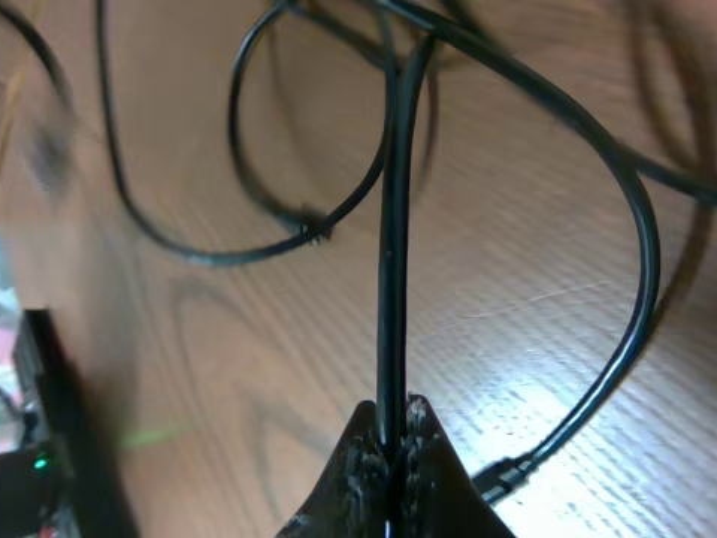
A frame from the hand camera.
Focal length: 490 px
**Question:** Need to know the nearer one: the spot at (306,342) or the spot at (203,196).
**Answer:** the spot at (306,342)

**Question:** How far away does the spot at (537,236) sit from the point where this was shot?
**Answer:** 6.0 inches

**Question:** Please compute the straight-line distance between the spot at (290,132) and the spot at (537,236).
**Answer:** 5.7 inches

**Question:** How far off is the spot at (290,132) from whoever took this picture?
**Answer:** 9.8 inches

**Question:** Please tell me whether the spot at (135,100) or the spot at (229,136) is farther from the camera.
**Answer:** the spot at (135,100)

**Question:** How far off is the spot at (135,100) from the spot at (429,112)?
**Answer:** 11.9 inches

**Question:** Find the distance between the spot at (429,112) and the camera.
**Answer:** 7.3 inches

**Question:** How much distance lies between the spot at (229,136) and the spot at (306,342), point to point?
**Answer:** 5.5 inches

